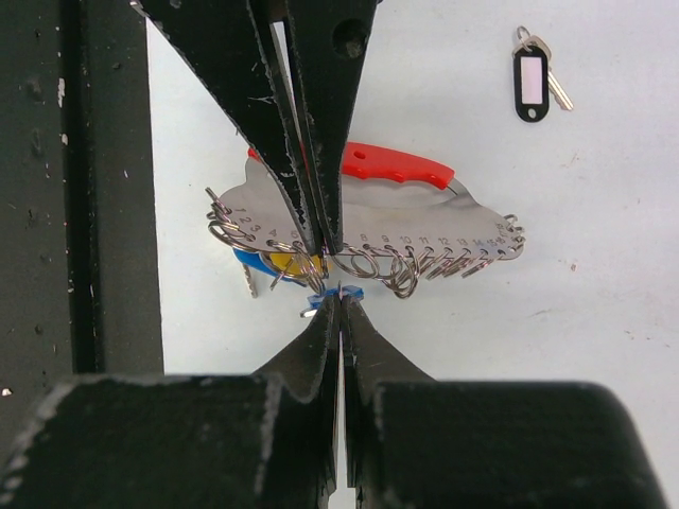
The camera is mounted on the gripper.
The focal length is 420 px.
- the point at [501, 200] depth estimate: 10.0 in
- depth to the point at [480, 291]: 9.8 in
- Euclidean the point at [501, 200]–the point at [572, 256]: 2.3 in
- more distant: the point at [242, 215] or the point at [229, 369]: the point at [229, 369]
